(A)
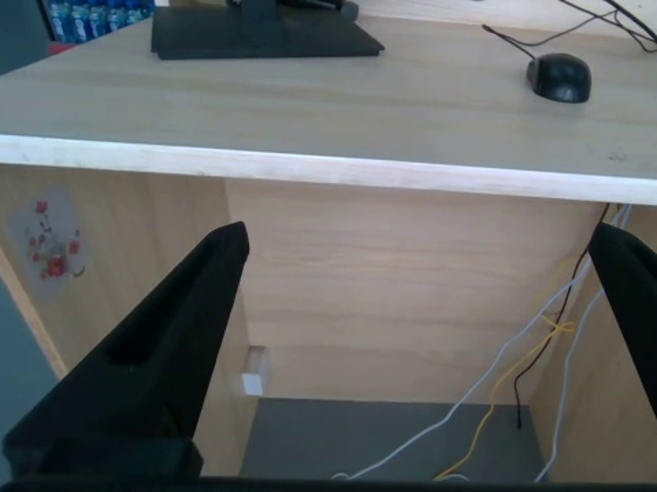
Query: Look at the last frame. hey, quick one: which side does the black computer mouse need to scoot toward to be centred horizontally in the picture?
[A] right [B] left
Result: B
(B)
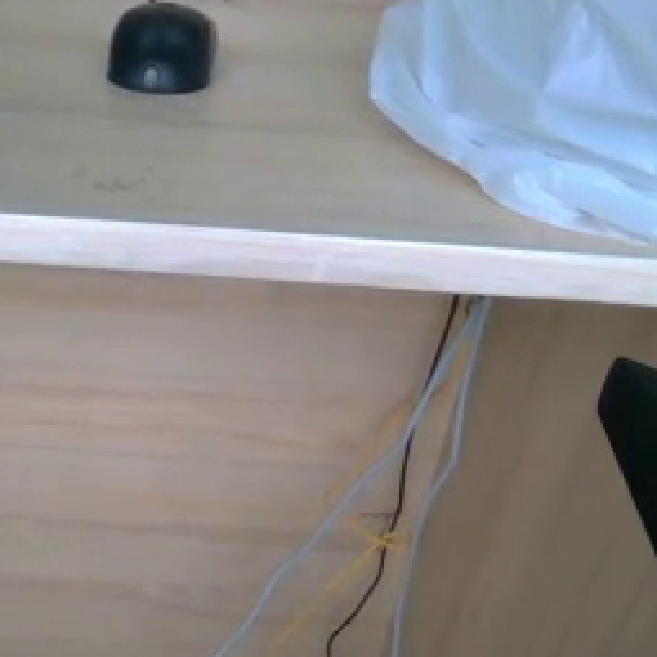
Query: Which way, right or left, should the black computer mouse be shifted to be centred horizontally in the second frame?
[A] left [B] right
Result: B
